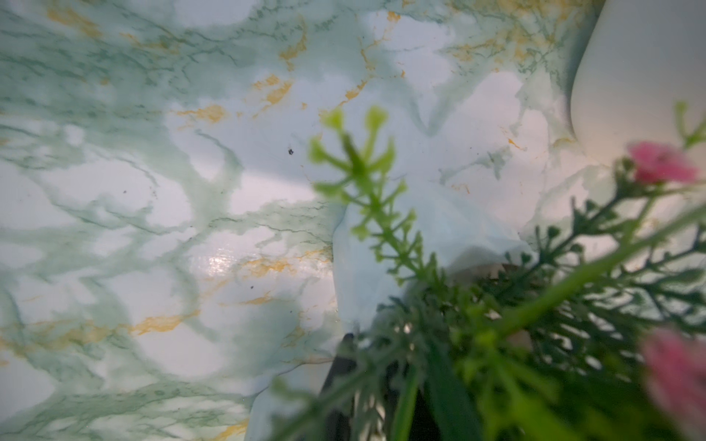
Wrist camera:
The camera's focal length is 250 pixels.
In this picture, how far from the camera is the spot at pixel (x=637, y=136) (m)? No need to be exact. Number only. 0.12
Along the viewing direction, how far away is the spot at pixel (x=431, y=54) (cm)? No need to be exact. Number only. 13
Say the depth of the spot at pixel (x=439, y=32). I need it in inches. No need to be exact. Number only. 5
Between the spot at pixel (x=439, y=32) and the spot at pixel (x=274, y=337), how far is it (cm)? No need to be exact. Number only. 20
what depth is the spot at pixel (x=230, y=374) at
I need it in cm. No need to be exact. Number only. 16
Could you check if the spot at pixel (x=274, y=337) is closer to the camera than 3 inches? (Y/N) N
